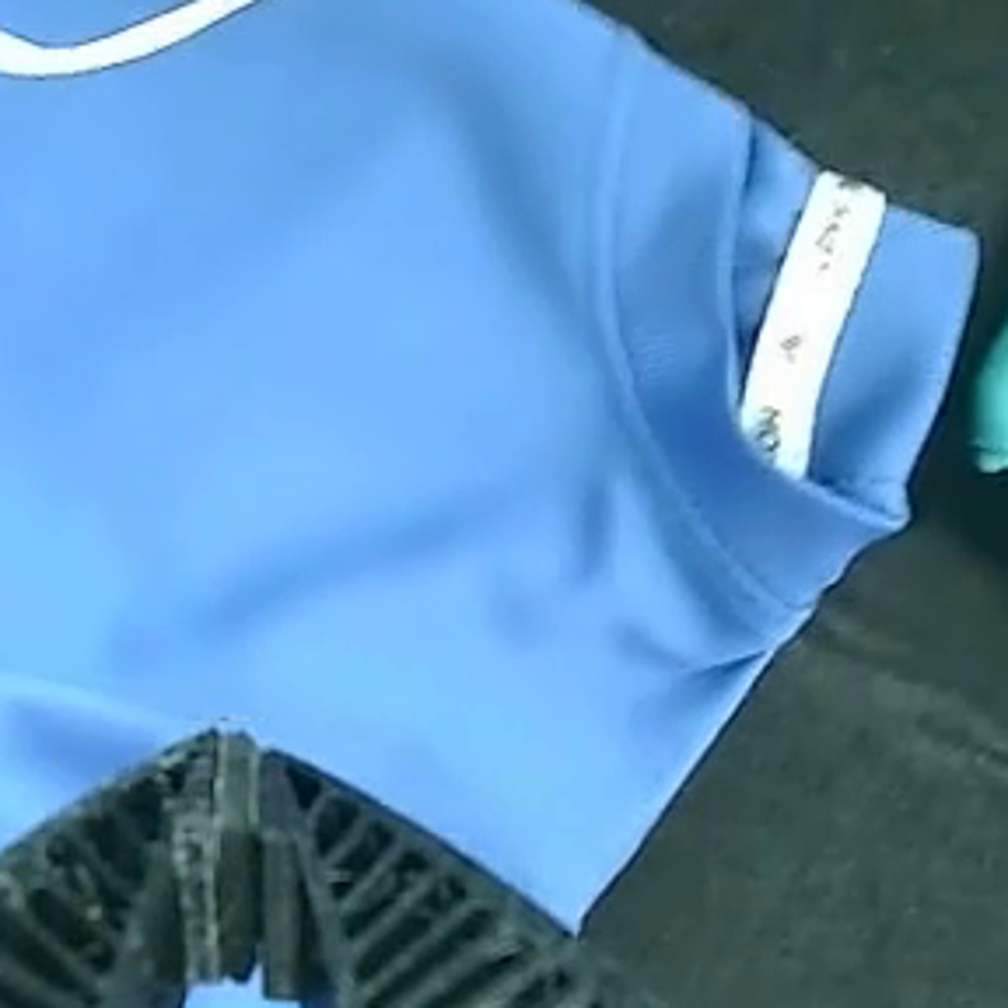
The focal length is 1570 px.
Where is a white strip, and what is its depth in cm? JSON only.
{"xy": [827, 257], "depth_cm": 24.3}
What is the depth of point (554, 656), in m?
0.257
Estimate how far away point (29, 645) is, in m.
0.247
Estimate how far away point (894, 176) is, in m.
0.265
